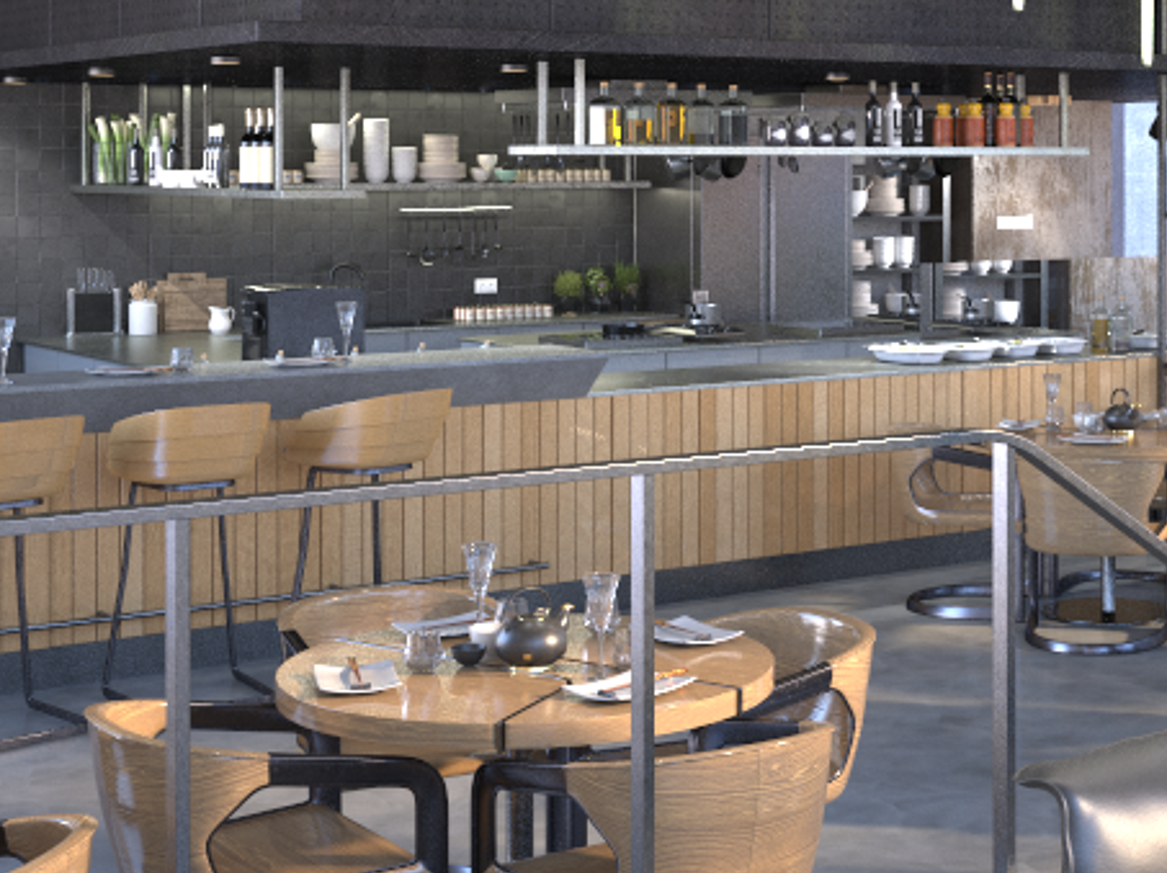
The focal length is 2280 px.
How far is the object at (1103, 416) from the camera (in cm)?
982.9
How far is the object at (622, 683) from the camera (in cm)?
483.8
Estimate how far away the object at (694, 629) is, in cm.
538.5
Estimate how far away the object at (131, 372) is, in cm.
827.0
